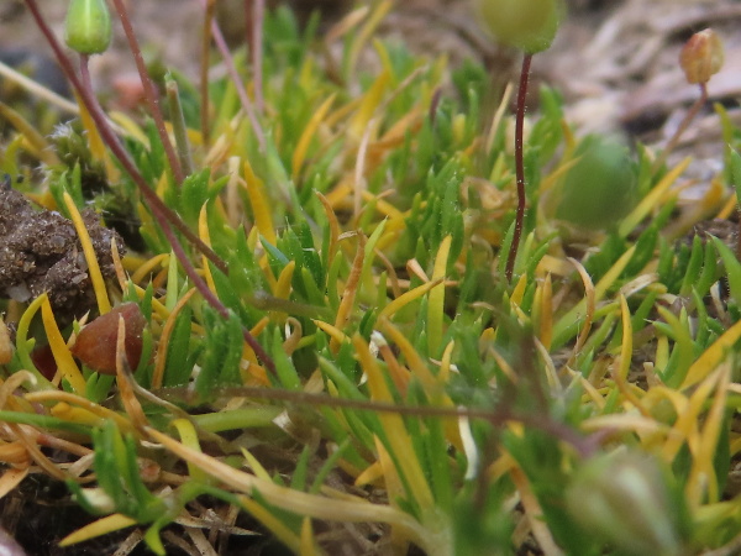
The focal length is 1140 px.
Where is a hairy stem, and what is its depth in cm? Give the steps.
Location: (398, 409)
Edge pixels: (157, 391), (602, 435)
Size in the image = sqrt((602 - 157)^2 + (435 - 391)^2) = 447 px
Physical size ≈ 1.3 cm
Distance = focal length * physical size / size in the image = 1140 * 1.3 / 447 = 3.3 cm
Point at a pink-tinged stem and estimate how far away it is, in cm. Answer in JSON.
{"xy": [519, 166], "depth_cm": 4.2}
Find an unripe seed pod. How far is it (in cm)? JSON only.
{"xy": [702, 56], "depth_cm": 4.6}
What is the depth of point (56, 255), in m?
0.043
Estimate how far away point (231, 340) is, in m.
0.037
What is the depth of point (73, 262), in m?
0.042
